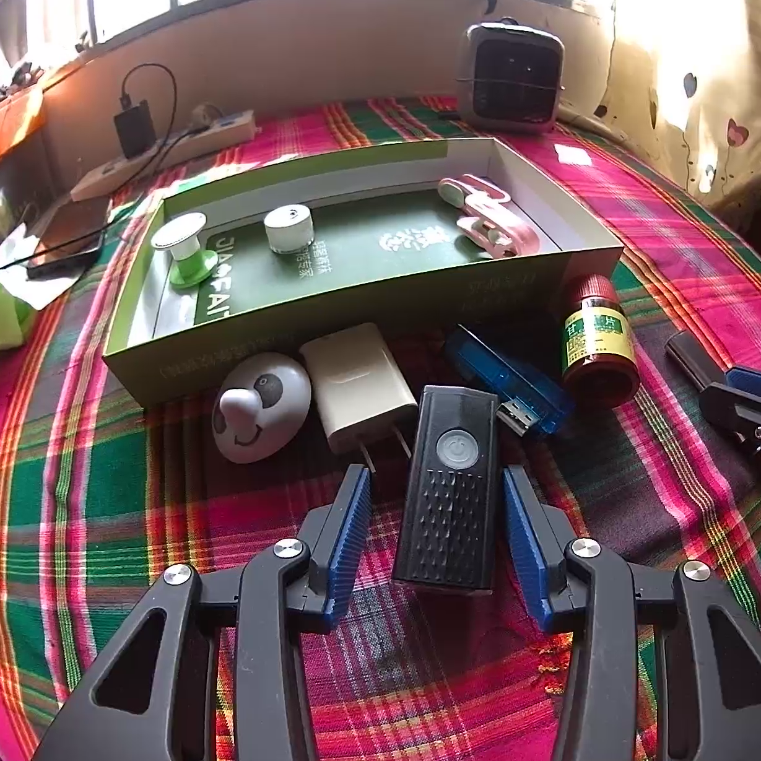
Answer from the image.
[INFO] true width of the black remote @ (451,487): 2.7 cm
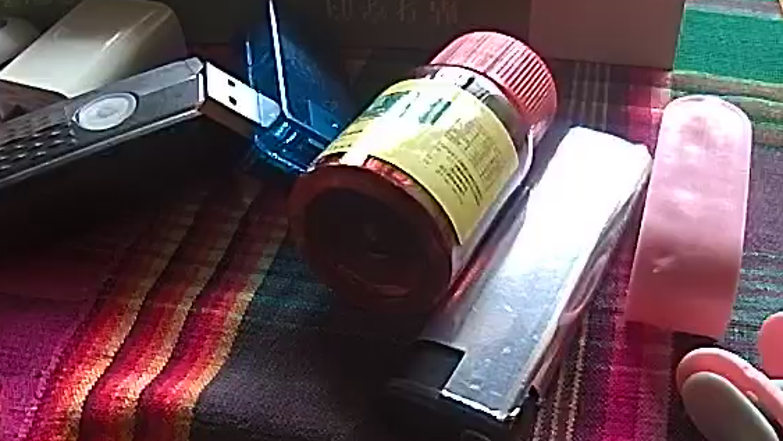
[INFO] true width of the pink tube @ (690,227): 1.8 cm
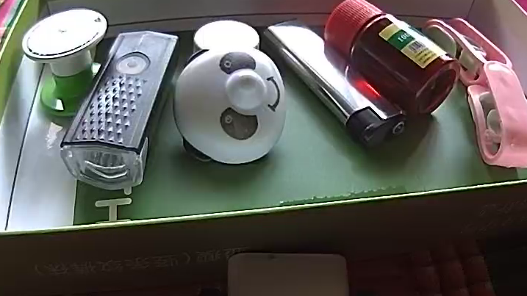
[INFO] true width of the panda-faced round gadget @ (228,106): 3.9 cm
